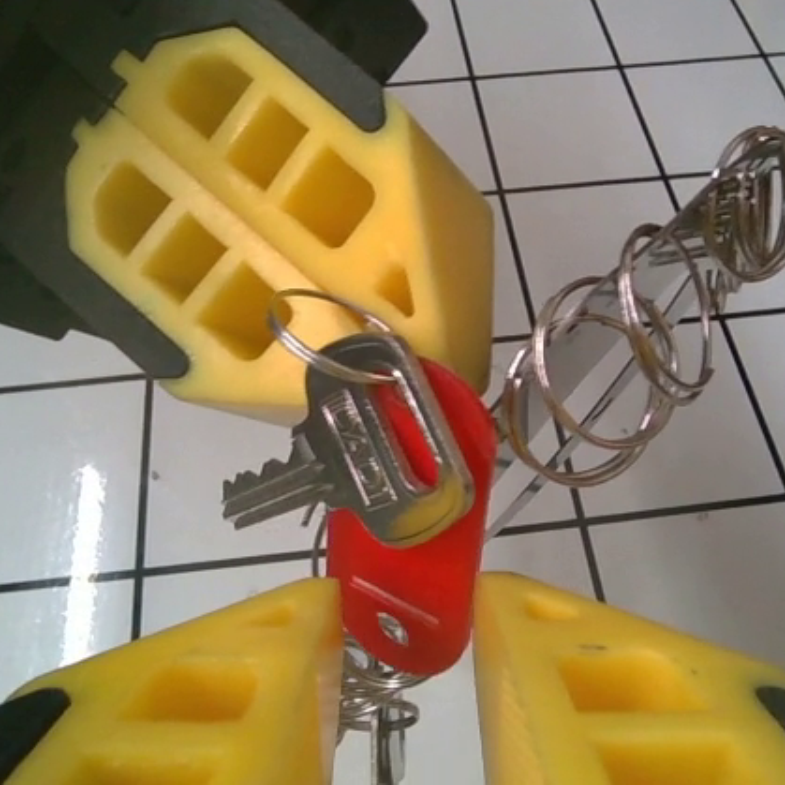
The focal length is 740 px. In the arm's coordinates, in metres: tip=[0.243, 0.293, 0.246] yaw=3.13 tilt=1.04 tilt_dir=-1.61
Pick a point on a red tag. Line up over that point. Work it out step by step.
Red tag: pixel (407, 591)
Spot straight below the gripper: (408, 619)
Offset right in the image ~ 0.000 m
Offset up in the image ~ 0.003 m
Image right, in the arm's axes = (cos(yaw), sin(yaw)) = (cos(3.13), sin(3.13)) = (-1.000, 0.012)
Image up, in the arm's axes = (-sin(yaw), cos(yaw)) = (-0.012, -1.000)
Move = offset right * image right + offset up * image up = 0.000 * (-1.000, 0.012) + 0.003 * (-0.012, -1.000) = (0.000, -0.003) m
New position = tip + move = (0.243, 0.293) + (0.000, -0.003) = (0.243, 0.290) m
Length of the move = sqrt(0.000**2 + (-0.003)**2) = 0.003 m
Lined up to begin with (within 0.02 m)? 0.003 < 0.02, so yes
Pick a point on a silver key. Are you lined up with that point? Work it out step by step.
Silver key: pixel (356, 439)
Spot straight below the gripper: (408, 619)
Offset right in the image ~ -0.006 m
Offset up in the image ~ 0.018 m
Image right, in the arm's axes = (cos(yaw), sin(yaw)) = (cos(3.13), sin(3.13)) = (-1.000, 0.012)
Image up, in the arm's axes = (-sin(yaw), cos(yaw)) = (-0.012, -1.000)
Move = offset right * image right + offset up * image up = -0.006 * (-1.000, 0.012) + 0.018 * (-0.012, -1.000) = (0.006, -0.018) m
New position = tip + move = (0.243, 0.293) + (0.006, -0.018) = (0.249, 0.275) m
Length of the move = sqrt(0.006**2 + (-0.018)**2) = 0.019 m
Lined up (within 0.02 m)? 0.019 < 0.02, so yes
